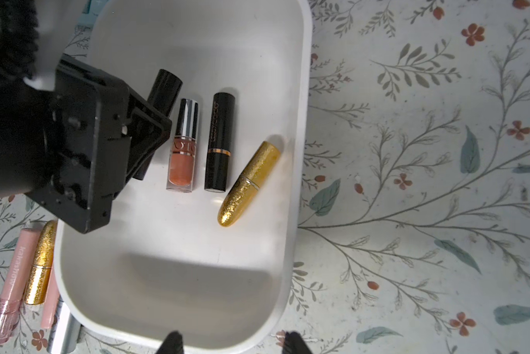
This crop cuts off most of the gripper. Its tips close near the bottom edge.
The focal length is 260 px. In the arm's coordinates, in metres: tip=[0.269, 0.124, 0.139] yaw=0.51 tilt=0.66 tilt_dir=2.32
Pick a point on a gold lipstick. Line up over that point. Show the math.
Gold lipstick: at (254, 175)
Spot straight below the gripper: (264, 293)
Offset right in the picture ≈ -0.007 m
Offset up in the picture ≈ 0.089 m
Picture right, in the arm's axes = (cos(yaw), sin(yaw)) = (cos(0.51), sin(0.51)) = (0.873, 0.488)
Picture up, in the arm's axes = (-sin(yaw), cos(yaw)) = (-0.488, 0.873)
Move = offset right · picture right + offset up · picture up = -0.007 · (0.873, 0.488) + 0.089 · (-0.488, 0.873) = (-0.050, 0.074) m
New position = tip + move = (0.269, 0.124) + (-0.050, 0.074) = (0.219, 0.198) m
Length of the move = √((-0.050)² + 0.074²) = 0.089 m
Lined up to begin with (within 0.02 m)? 0.089 ≥ 0.02, so no
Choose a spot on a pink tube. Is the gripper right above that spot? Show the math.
Pink tube: at (52, 299)
Spot straight below the gripper: (264, 293)
Offset right in the picture ≈ -0.195 m
Offset up in the picture ≈ -0.013 m
Picture right, in the arm's axes = (cos(yaw), sin(yaw)) = (cos(0.51), sin(0.51)) = (0.873, 0.488)
Picture up, in the arm's axes = (-sin(yaw), cos(yaw)) = (-0.488, 0.873)
Move = offset right · picture right + offset up · picture up = -0.195 · (0.873, 0.488) + (-0.013) · (-0.488, 0.873) = (-0.164, -0.107) m
New position = tip + move = (0.269, 0.124) + (-0.164, -0.107) = (0.105, 0.017) m
Length of the move = √((-0.164)² + (-0.107)²) = 0.196 m
Lined up (within 0.02 m)? 0.196 ≥ 0.02, so no
